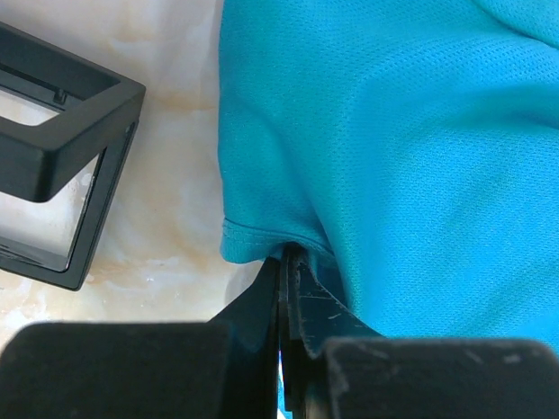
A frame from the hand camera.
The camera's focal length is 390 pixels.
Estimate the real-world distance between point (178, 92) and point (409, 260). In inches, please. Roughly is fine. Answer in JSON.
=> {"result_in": 4}
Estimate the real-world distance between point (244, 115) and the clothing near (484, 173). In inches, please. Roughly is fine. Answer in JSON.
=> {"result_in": 3}
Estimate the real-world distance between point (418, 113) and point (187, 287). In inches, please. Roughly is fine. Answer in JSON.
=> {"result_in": 4}
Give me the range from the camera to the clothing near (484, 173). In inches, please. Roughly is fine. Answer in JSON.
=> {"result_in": 5}
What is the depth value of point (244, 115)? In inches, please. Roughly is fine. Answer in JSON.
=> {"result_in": 5}
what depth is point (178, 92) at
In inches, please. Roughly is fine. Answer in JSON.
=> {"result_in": 5}
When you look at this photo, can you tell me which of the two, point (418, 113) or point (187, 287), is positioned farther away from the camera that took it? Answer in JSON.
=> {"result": "point (187, 287)"}
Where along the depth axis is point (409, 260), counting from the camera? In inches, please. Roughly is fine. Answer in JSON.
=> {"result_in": 6}
